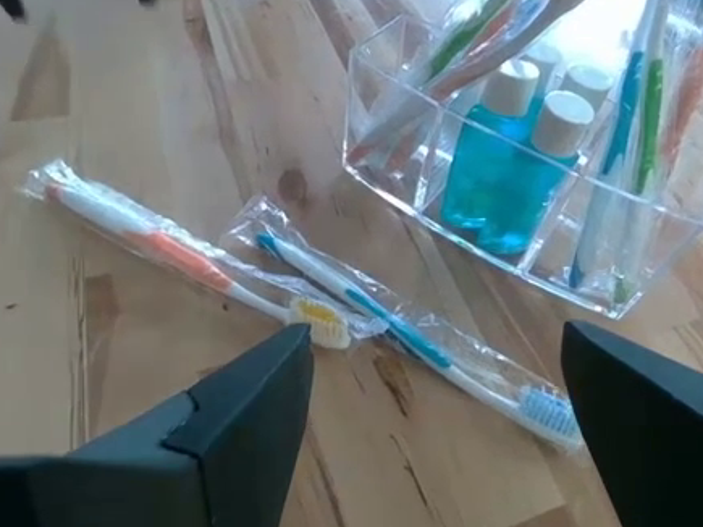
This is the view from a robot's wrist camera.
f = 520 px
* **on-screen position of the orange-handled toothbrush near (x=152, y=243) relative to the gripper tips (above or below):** Above
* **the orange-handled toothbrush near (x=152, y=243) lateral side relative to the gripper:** Left
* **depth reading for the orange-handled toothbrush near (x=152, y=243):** 0.26 m
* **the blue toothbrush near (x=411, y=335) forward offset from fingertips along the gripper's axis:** 0.12 m
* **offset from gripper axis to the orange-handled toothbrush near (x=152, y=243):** Left 0.13 m / down 0.03 m
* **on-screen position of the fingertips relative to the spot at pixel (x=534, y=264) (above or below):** Below
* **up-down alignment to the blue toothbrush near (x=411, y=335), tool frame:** Down 0.07 m
